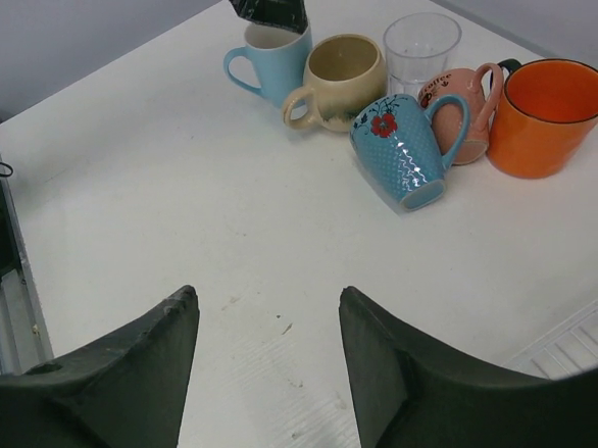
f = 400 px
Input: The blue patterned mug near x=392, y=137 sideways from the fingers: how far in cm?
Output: It's 12.0 centimeters to the right.
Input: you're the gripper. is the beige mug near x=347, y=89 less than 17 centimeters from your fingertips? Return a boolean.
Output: false
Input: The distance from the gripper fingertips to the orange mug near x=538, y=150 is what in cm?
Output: That's about 36.8 centimeters.
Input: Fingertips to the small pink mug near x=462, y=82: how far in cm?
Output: 39.1 centimeters in a straight line.
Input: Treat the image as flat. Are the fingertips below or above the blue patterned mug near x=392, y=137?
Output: In the image, the fingertips are below the blue patterned mug near x=392, y=137.
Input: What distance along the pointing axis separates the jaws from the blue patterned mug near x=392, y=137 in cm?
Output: 25.7 centimeters in the pointing direction.
